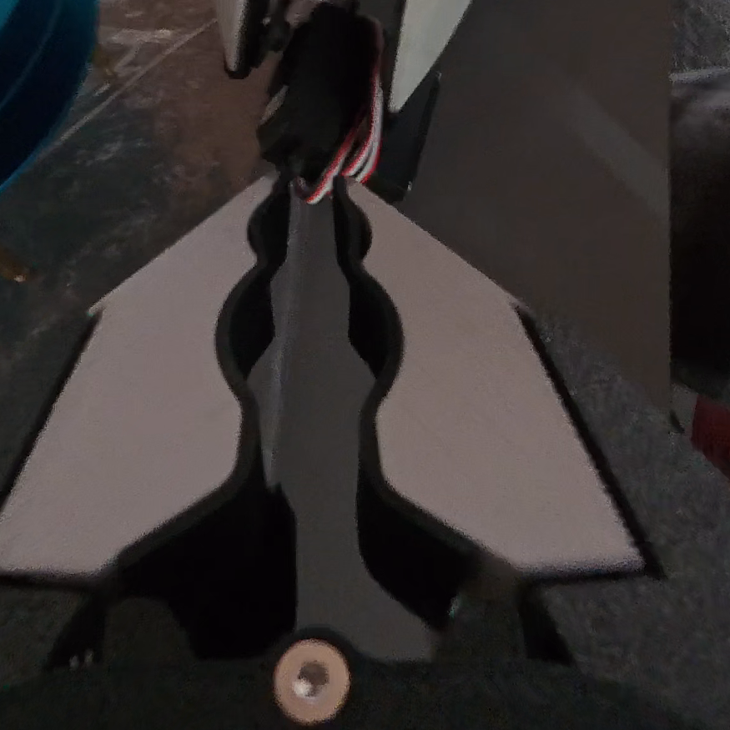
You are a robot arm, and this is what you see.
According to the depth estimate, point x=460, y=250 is 182 mm from the camera.
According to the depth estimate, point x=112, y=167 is 189 mm from the camera.
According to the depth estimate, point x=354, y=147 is 160 mm from the camera.
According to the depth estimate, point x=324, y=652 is 61 mm from the camera.
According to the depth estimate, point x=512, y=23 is 198 mm from the camera.
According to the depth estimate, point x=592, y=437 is 81 mm from the camera.
